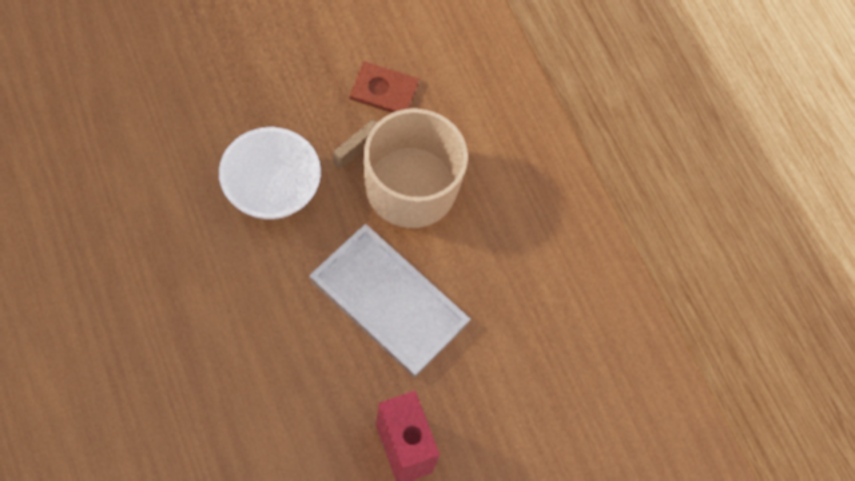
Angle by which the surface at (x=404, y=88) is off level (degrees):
0 degrees
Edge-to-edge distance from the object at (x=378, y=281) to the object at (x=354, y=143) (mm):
70 mm
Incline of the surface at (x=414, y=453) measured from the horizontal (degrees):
1 degree
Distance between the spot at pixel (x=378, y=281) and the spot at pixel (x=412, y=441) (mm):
182 mm
